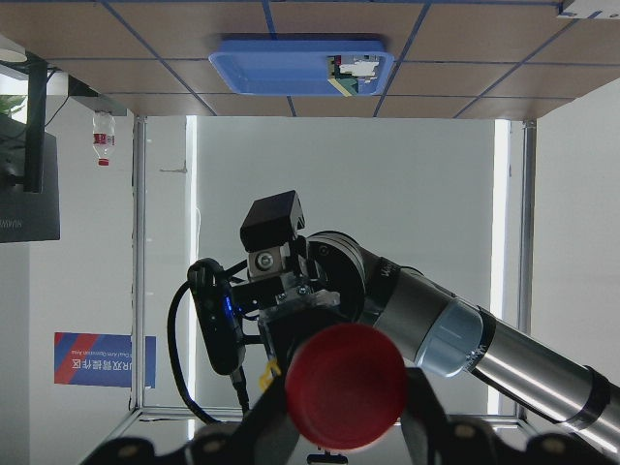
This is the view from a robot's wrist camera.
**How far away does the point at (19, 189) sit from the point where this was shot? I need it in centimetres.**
114.2 cm

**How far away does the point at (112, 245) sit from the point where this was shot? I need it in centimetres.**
246.0 cm

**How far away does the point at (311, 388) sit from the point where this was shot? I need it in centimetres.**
13.5 cm

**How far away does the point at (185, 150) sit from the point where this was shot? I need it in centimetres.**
244.7 cm

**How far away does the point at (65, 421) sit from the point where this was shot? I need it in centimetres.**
251.5 cm

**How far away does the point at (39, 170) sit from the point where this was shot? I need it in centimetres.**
111.1 cm

